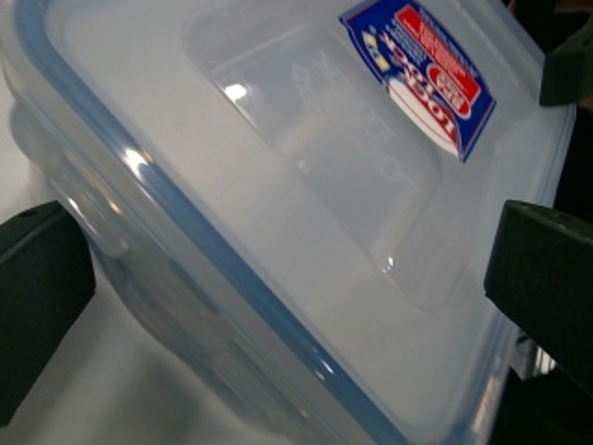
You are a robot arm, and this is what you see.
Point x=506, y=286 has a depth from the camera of 9.0 cm.
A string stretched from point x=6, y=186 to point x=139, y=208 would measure 6.7 cm.
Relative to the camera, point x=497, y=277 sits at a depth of 9.3 cm.
